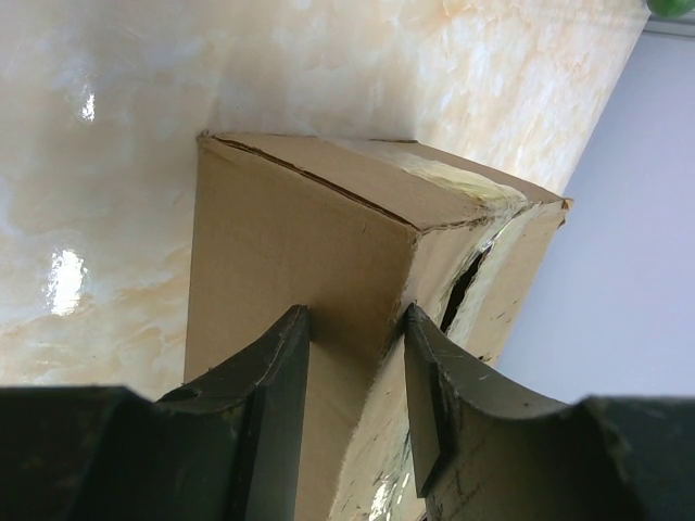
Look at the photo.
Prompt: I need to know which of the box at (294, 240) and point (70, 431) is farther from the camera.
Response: the box at (294, 240)

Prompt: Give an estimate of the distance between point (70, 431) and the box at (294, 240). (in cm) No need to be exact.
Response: 11 centimetres

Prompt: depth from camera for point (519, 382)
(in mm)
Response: 805 millimetres

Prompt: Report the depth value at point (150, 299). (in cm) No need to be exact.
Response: 18 centimetres

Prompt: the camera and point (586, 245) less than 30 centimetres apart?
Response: no

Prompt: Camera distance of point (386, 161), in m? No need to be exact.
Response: 0.19 metres

